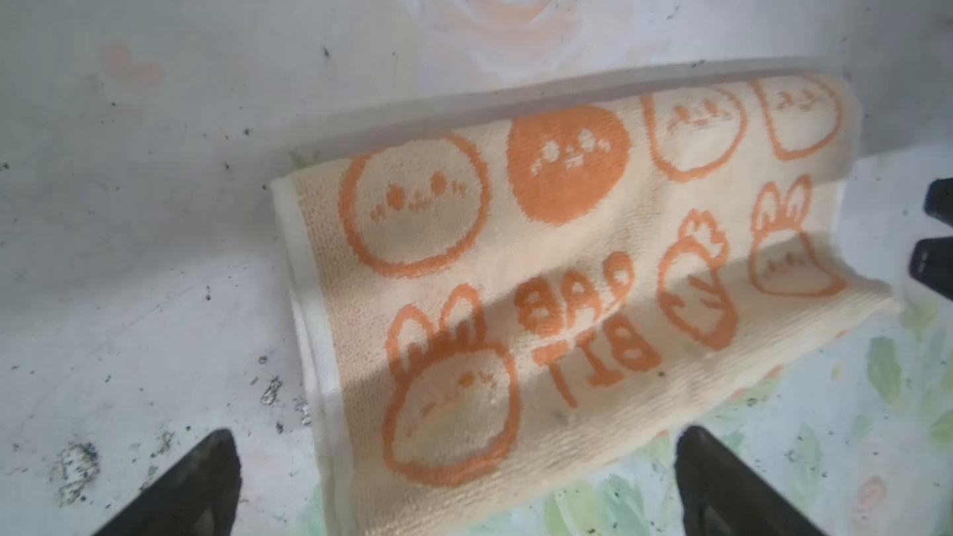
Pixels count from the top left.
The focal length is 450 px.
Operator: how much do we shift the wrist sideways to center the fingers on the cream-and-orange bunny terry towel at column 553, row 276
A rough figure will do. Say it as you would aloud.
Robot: four centimetres to the right
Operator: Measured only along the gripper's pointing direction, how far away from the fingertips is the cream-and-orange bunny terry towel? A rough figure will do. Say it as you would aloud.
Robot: eight centimetres
